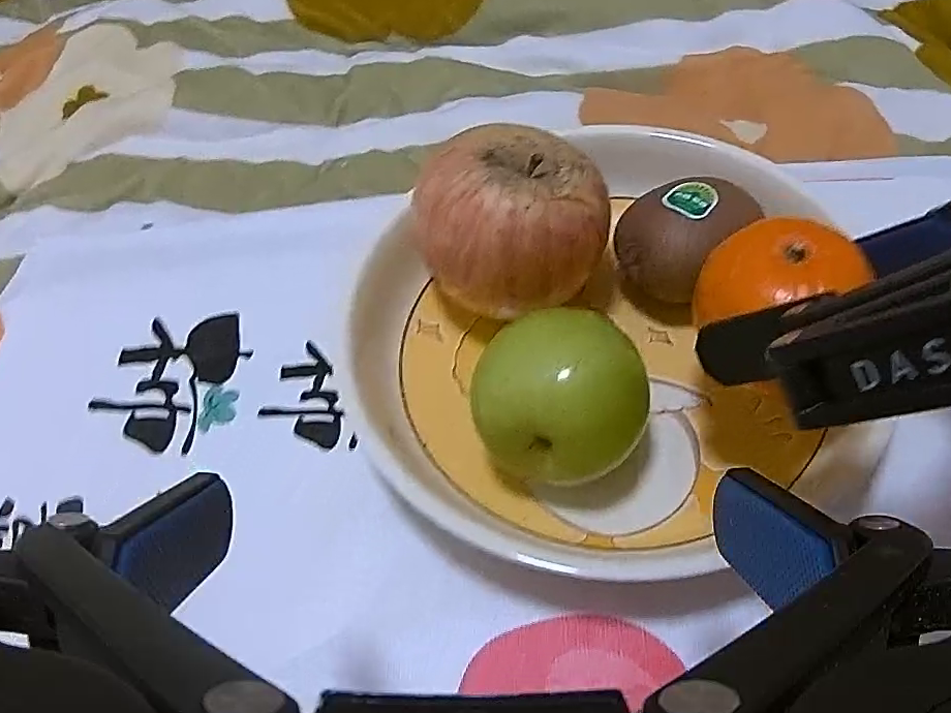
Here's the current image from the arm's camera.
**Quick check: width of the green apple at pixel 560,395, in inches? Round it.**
2in

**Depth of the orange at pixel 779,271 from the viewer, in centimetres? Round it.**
20cm

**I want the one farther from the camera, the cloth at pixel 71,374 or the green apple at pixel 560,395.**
the cloth

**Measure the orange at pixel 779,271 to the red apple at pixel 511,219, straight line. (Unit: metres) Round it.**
0.09m

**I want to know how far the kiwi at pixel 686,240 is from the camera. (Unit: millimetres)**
266mm

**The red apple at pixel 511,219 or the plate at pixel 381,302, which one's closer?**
the red apple

